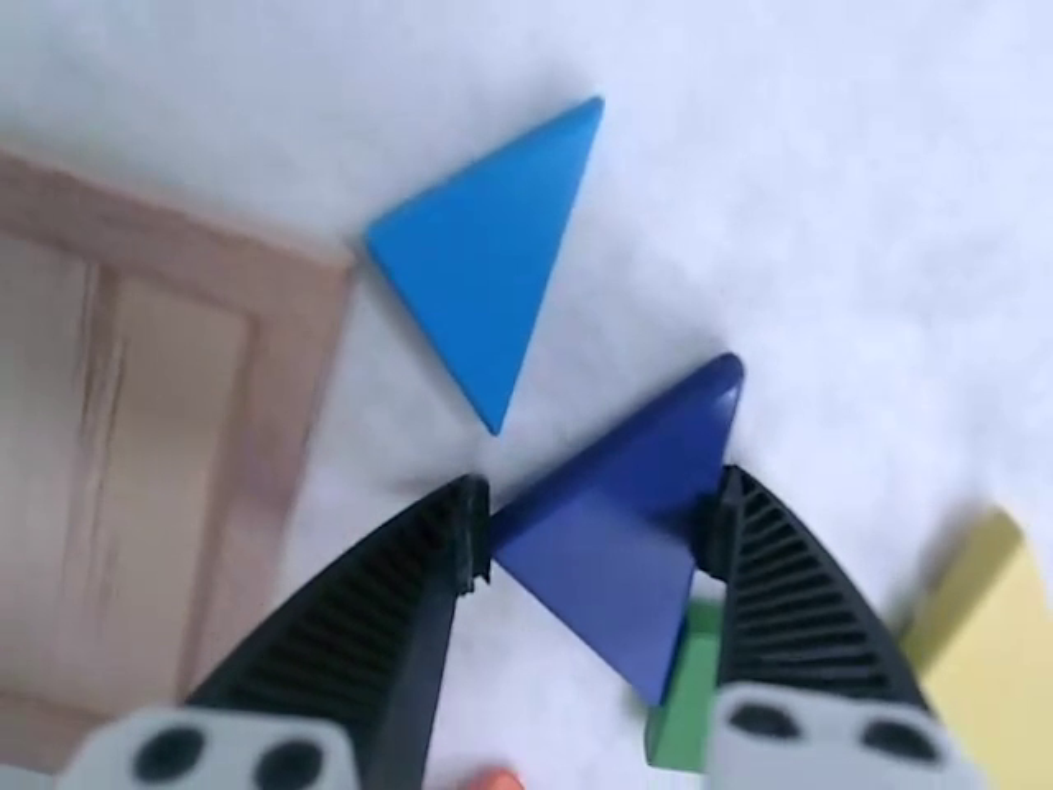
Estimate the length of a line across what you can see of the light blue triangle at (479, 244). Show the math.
Physical size ≈ 2.2 cm
Edge pixels: (384, 214), (553, 268)
Apparent size = √((553 − 384)² + (268 − 214)²) = 177 px
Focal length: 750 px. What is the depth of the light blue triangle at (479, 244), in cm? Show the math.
Depth = focal length × physical size ÷ apparent size = 750 × 2.2 ÷ 177 = 9.3 cm
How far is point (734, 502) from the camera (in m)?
0.107
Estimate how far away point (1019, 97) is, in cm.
8.9
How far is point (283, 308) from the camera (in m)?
0.102
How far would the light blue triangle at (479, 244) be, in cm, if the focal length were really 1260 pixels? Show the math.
Depth = focal length × physical size ÷ apparent size = 1260 × 2.2 ÷ 177 = 15.7 cm
